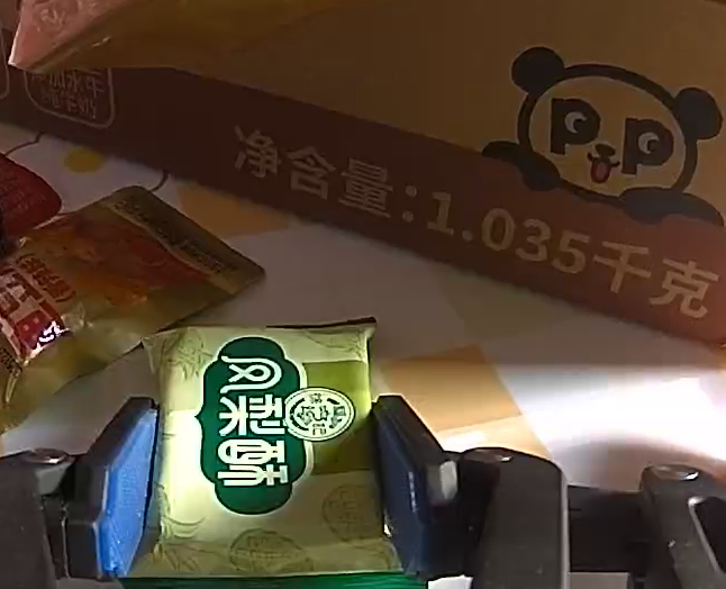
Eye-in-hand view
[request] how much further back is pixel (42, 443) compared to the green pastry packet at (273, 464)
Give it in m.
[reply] 0.037 meters
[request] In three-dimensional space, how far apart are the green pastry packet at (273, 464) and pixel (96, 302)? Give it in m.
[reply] 0.084 meters
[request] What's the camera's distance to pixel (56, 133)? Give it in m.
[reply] 0.251 meters
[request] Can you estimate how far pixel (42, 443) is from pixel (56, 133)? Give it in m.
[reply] 0.123 meters
